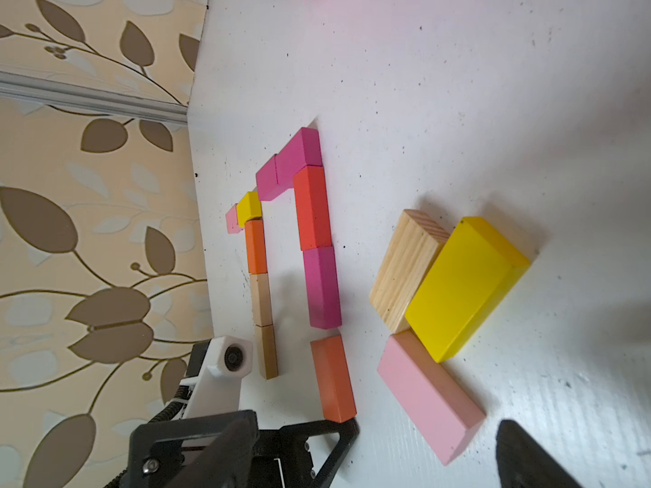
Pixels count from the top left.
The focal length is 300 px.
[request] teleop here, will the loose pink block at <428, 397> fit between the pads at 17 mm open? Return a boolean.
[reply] false
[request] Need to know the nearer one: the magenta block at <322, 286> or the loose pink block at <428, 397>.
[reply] loose pink block
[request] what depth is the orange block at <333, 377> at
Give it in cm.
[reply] 22.8
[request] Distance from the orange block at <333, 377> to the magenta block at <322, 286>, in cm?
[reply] 6.4
